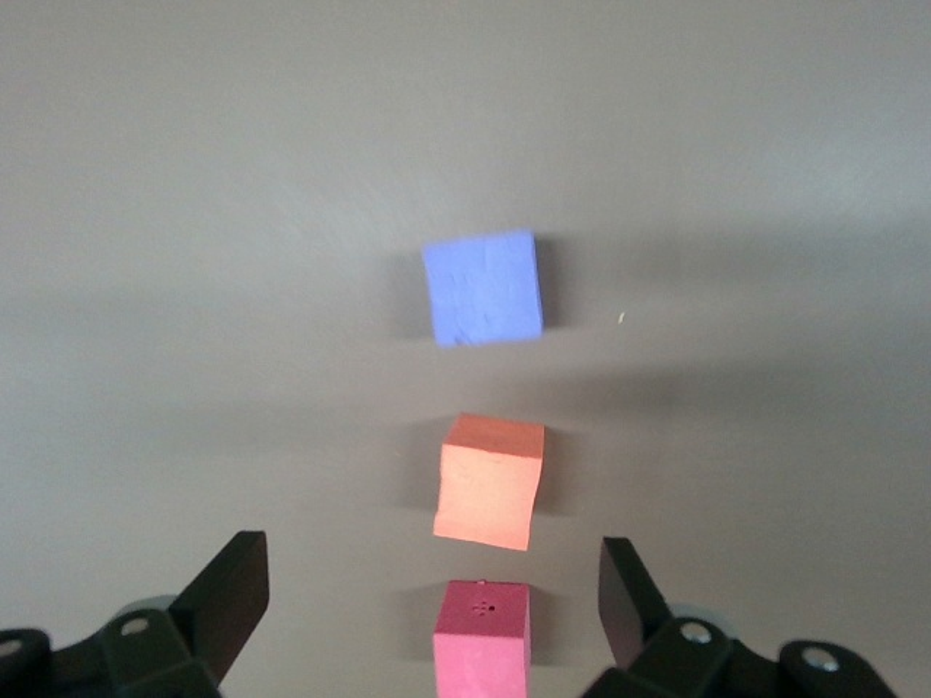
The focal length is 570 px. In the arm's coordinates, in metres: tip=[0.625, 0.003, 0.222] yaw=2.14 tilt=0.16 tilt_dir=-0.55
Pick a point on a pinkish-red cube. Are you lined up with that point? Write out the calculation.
Pinkish-red cube: at (483, 642)
Going straight down, the gripper lands at: (502, 393)
Gap right in the picture ≈ -0.009 m
Gap up in the picture ≈ -0.152 m
Picture right, in the arm's axes = (cos(yaw), sin(yaw)) = (cos(2.14), sin(2.14)) = (-0.539, 0.842)
Picture up, in the arm's axes = (-sin(yaw), cos(yaw)) = (-0.842, -0.539)
Move = gap right × picture right + gap up × picture up = -0.009 × (-0.539, 0.842) + (-0.152) × (-0.842, -0.539) = (0.133, 0.074) m
Goal = tip + move = (0.625, 0.003) + (0.133, 0.074) = (0.758, 0.077) m
Length of the move = √(0.133² + 0.074²) = 0.152 m
Lined up (within 0.02 m)? 0.152 ≥ 0.02, so no
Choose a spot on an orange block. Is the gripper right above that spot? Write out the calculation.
Orange block: at (492, 500)
Going straight down, the gripper lands at: (502, 393)
Gap right in the picture ≈ -0.002 m
Gap up in the picture ≈ -0.055 m
Picture right, in the arm's axes = (cos(yaw), sin(yaw)) = (cos(2.14), sin(2.14)) = (-0.539, 0.842)
Picture up, in the arm's axes = (-sin(yaw), cos(yaw)) = (-0.842, -0.539)
Move = gap right × picture right + gap up × picture up = -0.002 × (-0.539, 0.842) + (-0.055) × (-0.842, -0.539) = (0.047, 0.028) m
Goal = tip + move = (0.625, 0.003) + (0.047, 0.028) = (0.672, 0.031) m
Length of the move = √(0.047² + 0.028²) = 0.055 m
Lined up (within 0.02 m)? 0.055 ≥ 0.02, so no
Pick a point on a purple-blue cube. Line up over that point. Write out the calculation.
Purple-blue cube: at (483, 287)
Going straight down, the gripper lands at: (502, 393)
Gap right in the picture ≈ -0.005 m
Gap up in the picture ≈ 0.076 m
Picture right, in the arm's axes = (cos(yaw), sin(yaw)) = (cos(2.14), sin(2.14)) = (-0.539, 0.842)
Picture up, in the arm's axes = (-sin(yaw), cos(yaw)) = (-0.842, -0.539)
Move = gap right × picture right + gap up × picture up = -0.005 × (-0.539, 0.842) + 0.076 × (-0.842, -0.539) = (-0.061, -0.045) m
Goal = tip + move = (0.625, 0.003) + (-0.061, -0.045) = (0.564, -0.042) m
Length of the move = √((-0.061)² + (-0.045)²) = 0.076 m
Lined up before moving (within 0.02 m)? 0.076 ≥ 0.02, so no
